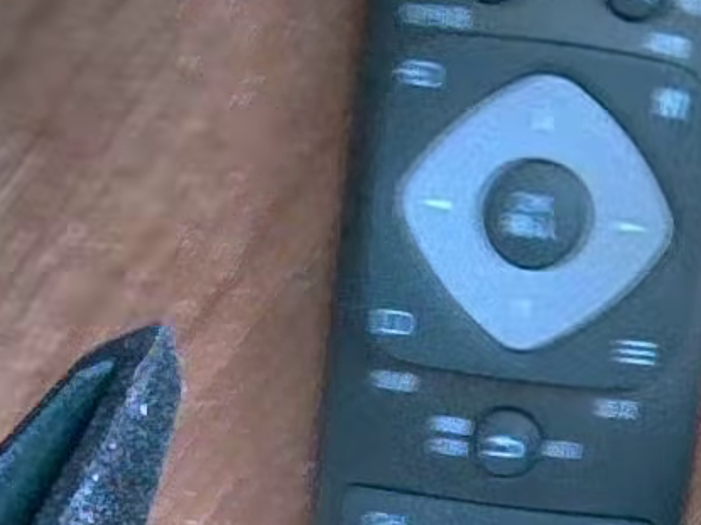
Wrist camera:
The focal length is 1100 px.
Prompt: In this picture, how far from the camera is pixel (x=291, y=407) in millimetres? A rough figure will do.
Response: 162mm

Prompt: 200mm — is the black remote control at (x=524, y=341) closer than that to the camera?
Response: yes

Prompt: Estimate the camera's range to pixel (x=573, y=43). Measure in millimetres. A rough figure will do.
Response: 138mm

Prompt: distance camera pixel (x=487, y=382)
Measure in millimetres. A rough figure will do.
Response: 141mm

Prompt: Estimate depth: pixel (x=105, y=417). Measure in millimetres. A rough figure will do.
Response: 108mm

